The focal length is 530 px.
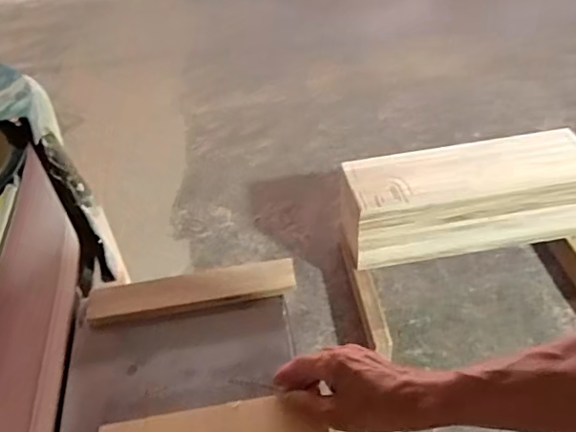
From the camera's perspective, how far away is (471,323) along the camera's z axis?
1469 mm

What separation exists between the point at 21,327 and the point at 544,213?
1.353 meters

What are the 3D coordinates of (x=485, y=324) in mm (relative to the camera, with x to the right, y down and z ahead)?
(540, 296, 1469)

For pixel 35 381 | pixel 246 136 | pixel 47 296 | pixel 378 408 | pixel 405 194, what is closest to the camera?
pixel 378 408

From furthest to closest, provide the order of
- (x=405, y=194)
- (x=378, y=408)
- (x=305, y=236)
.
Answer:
1. (x=305, y=236)
2. (x=405, y=194)
3. (x=378, y=408)

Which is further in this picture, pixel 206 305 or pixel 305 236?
pixel 305 236

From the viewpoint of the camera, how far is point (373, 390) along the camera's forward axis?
1.487ft

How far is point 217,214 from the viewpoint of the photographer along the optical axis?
1.882 m

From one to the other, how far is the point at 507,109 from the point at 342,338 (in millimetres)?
1176

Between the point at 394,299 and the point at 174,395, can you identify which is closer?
the point at 174,395

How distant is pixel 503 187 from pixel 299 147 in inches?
35.98

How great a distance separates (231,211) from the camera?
1889 mm

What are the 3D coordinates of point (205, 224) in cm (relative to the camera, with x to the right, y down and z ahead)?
(-28.6, 2.8, 185.7)

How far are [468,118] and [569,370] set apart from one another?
1.855m

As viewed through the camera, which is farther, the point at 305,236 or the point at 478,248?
the point at 305,236

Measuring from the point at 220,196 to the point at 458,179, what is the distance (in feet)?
2.801

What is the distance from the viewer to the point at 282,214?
187.9cm

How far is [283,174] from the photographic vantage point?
200.6cm

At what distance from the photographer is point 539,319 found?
150.0 centimetres

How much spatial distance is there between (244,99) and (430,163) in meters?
1.090

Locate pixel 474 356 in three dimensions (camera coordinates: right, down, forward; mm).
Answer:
(502, 380, 1451)

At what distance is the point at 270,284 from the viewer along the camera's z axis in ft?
2.088

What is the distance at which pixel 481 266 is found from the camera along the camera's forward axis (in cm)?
164.0
